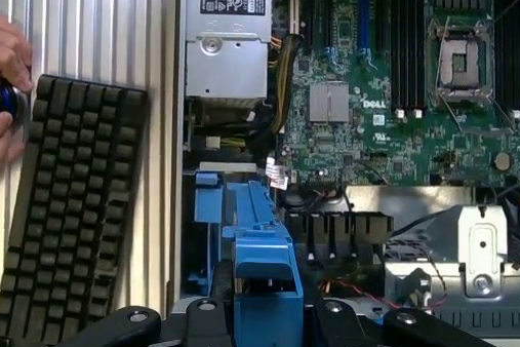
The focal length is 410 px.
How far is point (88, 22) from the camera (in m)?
0.479
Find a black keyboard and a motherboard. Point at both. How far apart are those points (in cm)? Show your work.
Black keyboard: pixel (78, 178), depth ≈ 44.1 cm
Motherboard: pixel (412, 93), depth ≈ 46.7 cm
Gap in the image plane ≈ 39.0 cm
Depth gap = 46.7 − 44.1 = 2.6 cm
Straight-line distance = √(gap in the image plane² + depth gap²) = √(39.0² + 2.6²) = 39.1 cm
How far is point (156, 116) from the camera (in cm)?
48.0
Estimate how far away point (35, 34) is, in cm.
47.7
